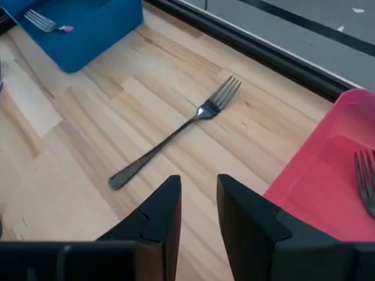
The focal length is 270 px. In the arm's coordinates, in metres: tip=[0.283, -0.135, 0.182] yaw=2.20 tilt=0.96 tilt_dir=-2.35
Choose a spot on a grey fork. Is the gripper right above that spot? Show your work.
Grey fork: pixel (374, 191)
Spot straight below the gripper: (230, 261)
Gap right in the picture ≈ 0.143 m
Gap up in the picture ≈ 0.058 m
Picture right, in the arm's axes = (cos(yaw), sin(yaw)) = (cos(2.20), sin(2.20)) = (-0.589, 0.808)
Picture up, in the arm's axes = (-sin(yaw), cos(yaw)) = (-0.808, -0.589)
Move = gap right × picture right + gap up × picture up = 0.143 × (-0.589, 0.808) + 0.058 × (-0.808, -0.589) = (-0.131, 0.081) m
Target = tip + move = (0.283, -0.135) + (-0.131, 0.081) = (0.152, -0.054) m
Distance to move = √((-0.131)² + 0.081²) = 0.154 m
Lined up (within 0.02 m)? 0.154 ≥ 0.02, so no
